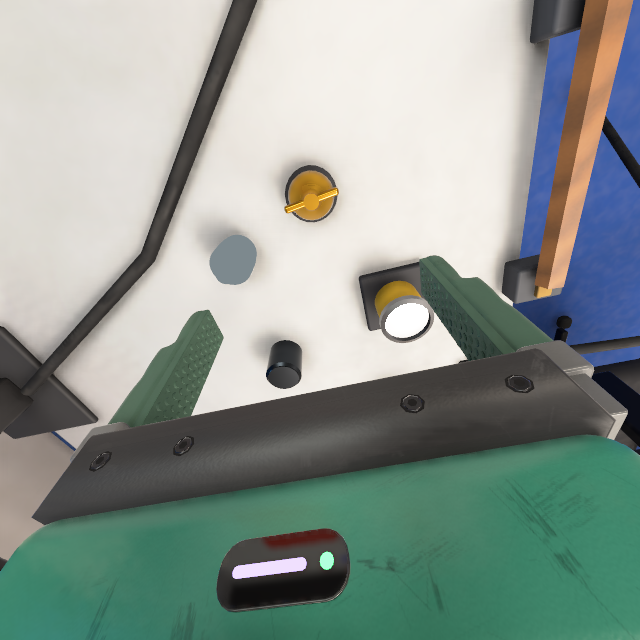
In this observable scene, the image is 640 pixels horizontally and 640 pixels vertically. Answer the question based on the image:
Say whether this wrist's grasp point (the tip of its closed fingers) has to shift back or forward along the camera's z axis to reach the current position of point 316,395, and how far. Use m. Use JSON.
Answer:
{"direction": "back", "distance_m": 0.086}

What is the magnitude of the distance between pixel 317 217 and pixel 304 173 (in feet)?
0.15

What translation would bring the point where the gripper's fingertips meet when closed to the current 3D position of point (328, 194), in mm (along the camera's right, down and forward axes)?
(12, -119, 142)

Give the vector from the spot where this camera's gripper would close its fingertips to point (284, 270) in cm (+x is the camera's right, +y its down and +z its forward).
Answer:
(-4.5, -5.6, 23.2)

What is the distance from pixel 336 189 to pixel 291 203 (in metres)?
0.05

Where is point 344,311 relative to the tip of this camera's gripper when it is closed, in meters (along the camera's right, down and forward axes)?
(0.039, -0.002, 0.270)

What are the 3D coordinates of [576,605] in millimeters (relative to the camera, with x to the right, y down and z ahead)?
(28, 31, 31)

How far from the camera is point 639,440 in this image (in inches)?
28.32

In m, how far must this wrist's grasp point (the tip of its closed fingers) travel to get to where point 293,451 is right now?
0.10

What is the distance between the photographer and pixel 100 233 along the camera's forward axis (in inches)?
13.85

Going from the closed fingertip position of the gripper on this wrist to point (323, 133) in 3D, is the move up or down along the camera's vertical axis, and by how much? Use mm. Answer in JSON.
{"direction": "up", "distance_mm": 187}

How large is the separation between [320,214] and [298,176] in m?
0.04

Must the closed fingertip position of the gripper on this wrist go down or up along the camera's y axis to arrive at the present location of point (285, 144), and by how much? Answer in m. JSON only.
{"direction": "up", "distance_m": 0.178}

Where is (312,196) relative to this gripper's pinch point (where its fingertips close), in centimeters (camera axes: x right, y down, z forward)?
(-0.5, -11.5, 13.8)

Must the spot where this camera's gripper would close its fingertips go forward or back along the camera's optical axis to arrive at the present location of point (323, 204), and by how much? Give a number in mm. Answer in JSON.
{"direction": "forward", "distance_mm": 154}

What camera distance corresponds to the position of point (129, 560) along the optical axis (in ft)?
0.15

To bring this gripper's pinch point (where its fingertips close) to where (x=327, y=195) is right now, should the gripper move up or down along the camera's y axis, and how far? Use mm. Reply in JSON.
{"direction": "up", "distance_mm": 118}

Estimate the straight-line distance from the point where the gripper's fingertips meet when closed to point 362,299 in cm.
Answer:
26.1

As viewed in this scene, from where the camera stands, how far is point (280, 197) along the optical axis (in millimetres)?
335

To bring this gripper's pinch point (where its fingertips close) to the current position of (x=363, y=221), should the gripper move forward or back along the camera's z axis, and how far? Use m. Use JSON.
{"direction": "forward", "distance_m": 0.200}
